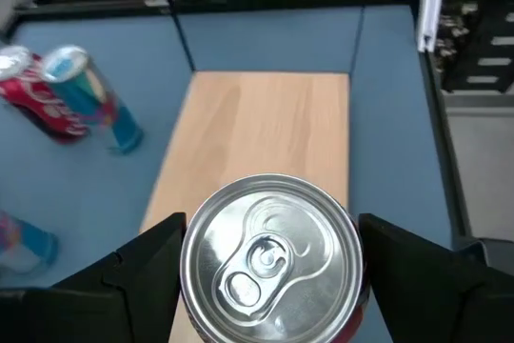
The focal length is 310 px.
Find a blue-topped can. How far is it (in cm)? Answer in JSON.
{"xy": [71, 75], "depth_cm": 30.9}
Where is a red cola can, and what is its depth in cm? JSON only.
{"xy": [9, 67], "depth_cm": 35.0}
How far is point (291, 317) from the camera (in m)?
0.085
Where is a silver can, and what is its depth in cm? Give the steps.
Position in the image: (276, 289)
Endpoints: (181, 258), (363, 258)
Span in the image = 363 - 181 = 182 px
Physical span ≈ 5.2 cm
Distance from the camera = focal length * physical span / span in the image = 310 * 5.2 / 182 = 8.9 cm
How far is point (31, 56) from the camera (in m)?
0.363
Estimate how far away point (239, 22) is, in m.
0.541
